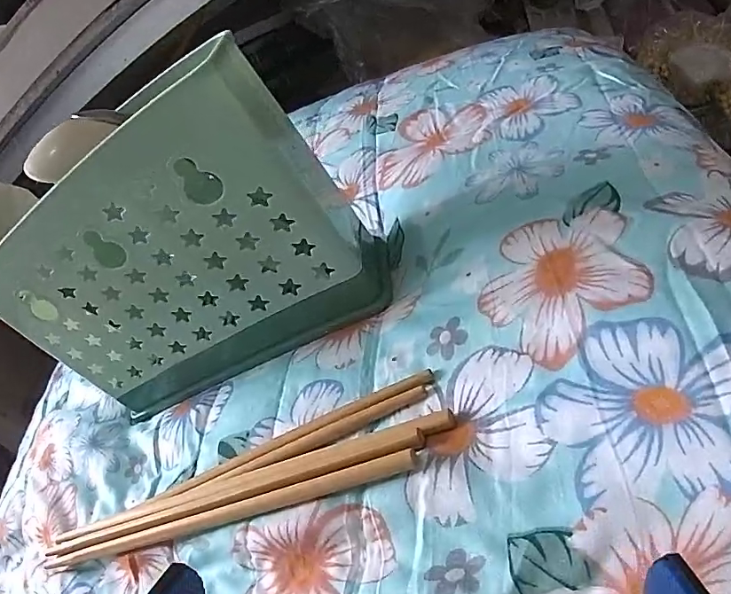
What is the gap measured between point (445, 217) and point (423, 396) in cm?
9.9

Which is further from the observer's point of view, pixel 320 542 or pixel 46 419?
pixel 46 419

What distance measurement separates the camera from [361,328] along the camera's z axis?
0.829 feet

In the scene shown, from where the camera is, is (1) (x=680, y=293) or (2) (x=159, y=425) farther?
(2) (x=159, y=425)

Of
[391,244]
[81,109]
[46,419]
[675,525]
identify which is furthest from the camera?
[81,109]

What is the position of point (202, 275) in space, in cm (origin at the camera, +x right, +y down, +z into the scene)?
(-7.5, -1.2, 24.6)

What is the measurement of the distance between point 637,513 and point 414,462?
7.6 cm

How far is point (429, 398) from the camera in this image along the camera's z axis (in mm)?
199

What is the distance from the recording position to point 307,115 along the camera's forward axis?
42.1 cm

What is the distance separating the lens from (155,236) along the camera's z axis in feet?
0.748

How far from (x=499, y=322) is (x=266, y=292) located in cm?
11.3

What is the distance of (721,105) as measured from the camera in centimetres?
43.2

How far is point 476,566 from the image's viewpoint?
0.467 feet

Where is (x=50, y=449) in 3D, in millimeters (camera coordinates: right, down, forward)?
(-220, 92, 320)

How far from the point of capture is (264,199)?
0.222m

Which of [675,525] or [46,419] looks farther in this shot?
[46,419]

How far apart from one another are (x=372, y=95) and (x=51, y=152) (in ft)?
0.818

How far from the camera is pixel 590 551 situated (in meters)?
0.127

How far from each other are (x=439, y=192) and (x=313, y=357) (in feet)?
0.348

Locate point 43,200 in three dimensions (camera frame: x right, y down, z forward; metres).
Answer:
(-0.139, -0.048, 0.205)

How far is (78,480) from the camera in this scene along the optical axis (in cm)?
29.2

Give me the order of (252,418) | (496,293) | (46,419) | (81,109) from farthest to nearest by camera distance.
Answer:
(81,109), (46,419), (252,418), (496,293)

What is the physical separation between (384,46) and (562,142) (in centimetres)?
40.4
